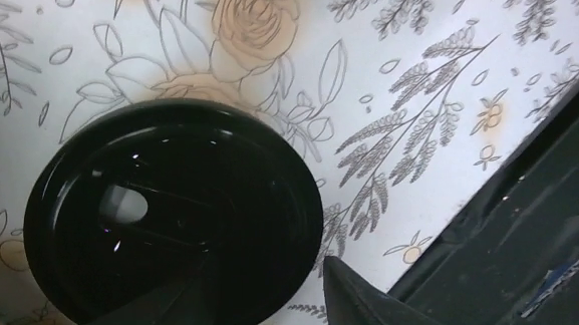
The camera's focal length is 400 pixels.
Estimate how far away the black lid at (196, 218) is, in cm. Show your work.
Physical size ≈ 9.8 cm
Opposite edges: (29, 199), (321, 233)
Size in pixels = sqrt((321 - 29)^2 + (233 - 199)^2) = 294 px
Depth = focal length * physical size / size in pixels = 400 * 9.8 / 294 = 13.3 cm
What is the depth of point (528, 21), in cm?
13.8
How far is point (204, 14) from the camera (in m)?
0.12
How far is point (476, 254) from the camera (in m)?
0.18
